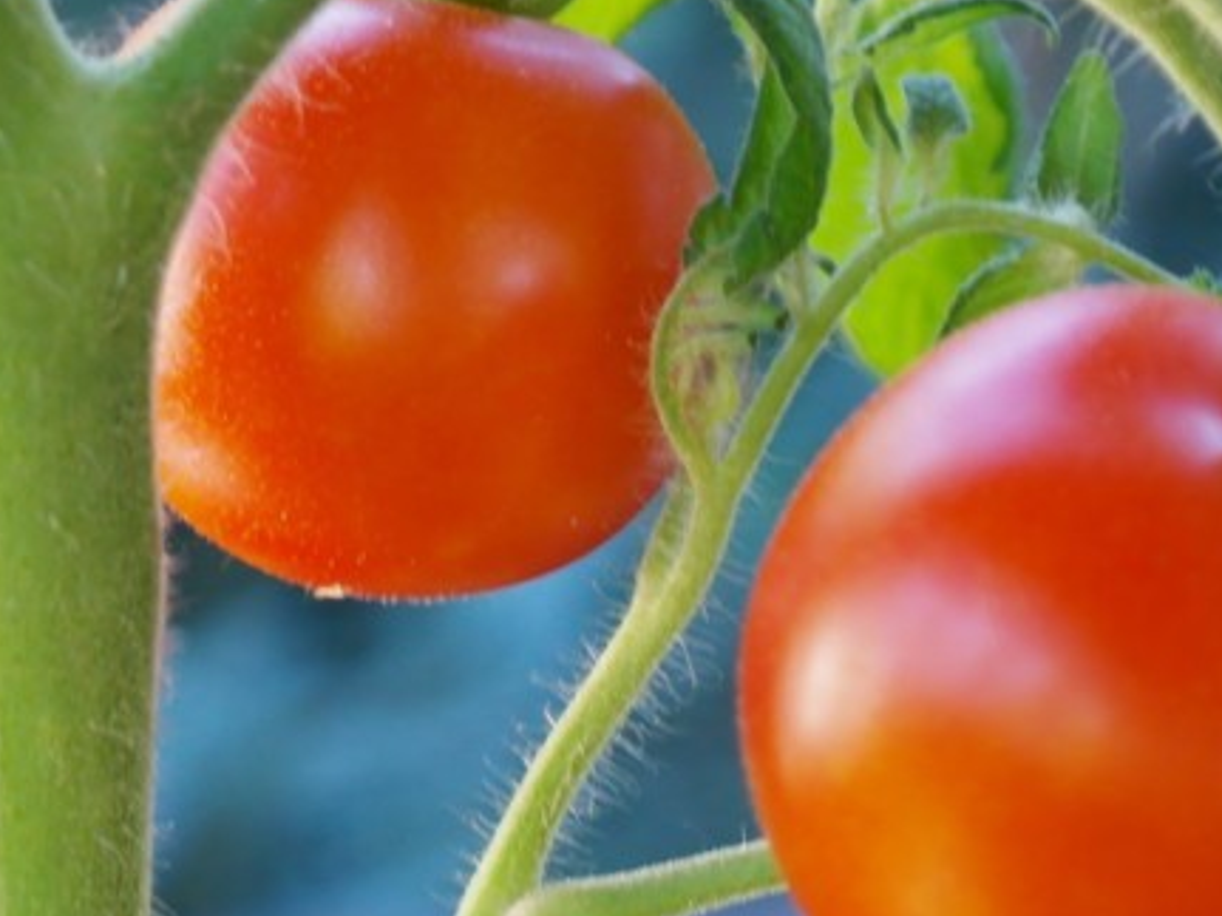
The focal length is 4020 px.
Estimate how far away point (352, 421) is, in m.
0.210
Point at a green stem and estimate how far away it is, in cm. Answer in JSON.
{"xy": [642, 897], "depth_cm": 21.3}
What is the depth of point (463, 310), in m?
0.209
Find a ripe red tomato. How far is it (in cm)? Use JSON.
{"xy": [423, 304], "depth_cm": 20.9}
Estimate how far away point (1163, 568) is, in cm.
16.7
